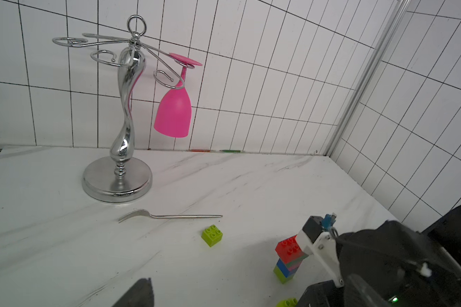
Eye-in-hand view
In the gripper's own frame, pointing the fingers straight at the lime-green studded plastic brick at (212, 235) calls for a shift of 6.4 centimetres to the left and 27.2 centimetres down.
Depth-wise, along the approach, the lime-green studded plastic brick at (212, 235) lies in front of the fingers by 29.8 centimetres.
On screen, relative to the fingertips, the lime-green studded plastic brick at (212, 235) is higher.
